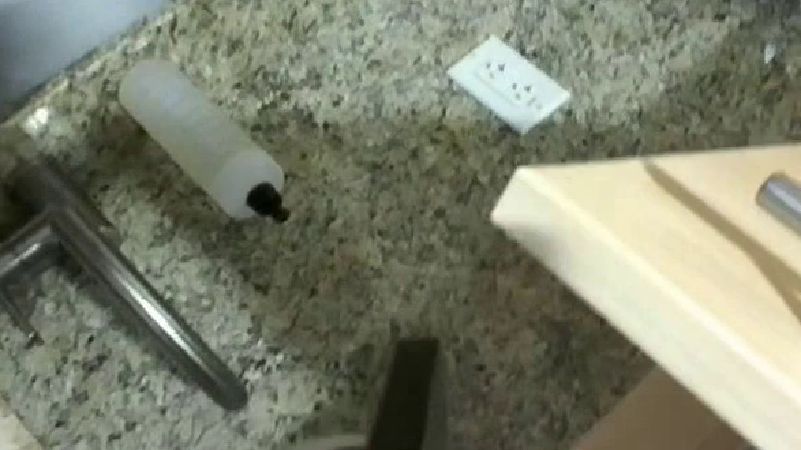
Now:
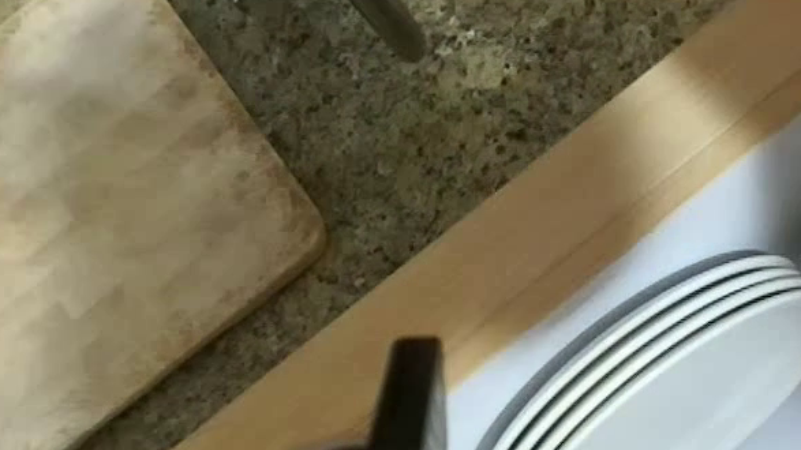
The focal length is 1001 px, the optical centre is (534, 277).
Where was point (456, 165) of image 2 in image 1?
out of view
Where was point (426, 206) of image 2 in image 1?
out of view
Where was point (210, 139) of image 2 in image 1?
out of view
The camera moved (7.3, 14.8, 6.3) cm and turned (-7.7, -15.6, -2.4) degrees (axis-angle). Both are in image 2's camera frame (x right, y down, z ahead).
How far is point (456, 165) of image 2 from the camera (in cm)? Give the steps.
Match in image 1: out of view, so can't triangulate
Estimated depth ≈ 77.0 cm
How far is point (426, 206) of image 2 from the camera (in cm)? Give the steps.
Match in image 1: out of view, so can't triangulate
Estimated depth ≈ 76.3 cm
